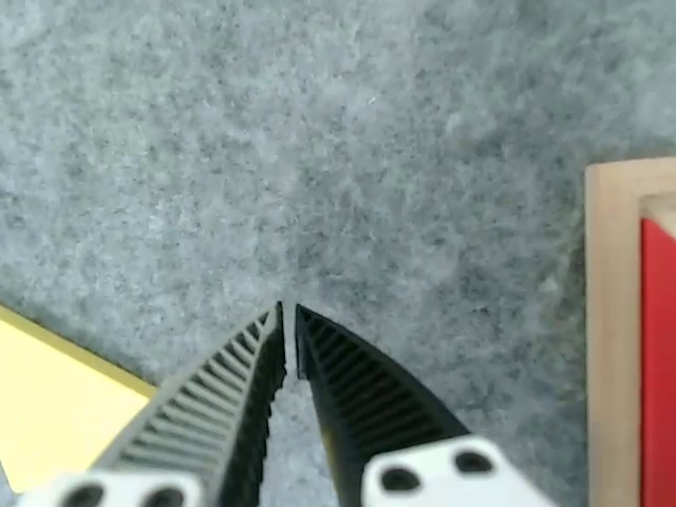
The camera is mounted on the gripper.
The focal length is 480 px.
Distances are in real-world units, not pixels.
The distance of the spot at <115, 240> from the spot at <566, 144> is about 14.3 cm.
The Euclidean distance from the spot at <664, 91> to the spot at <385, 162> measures 7.9 cm.
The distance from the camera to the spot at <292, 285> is 15.4 cm.
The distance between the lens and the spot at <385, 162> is 14.5 cm.
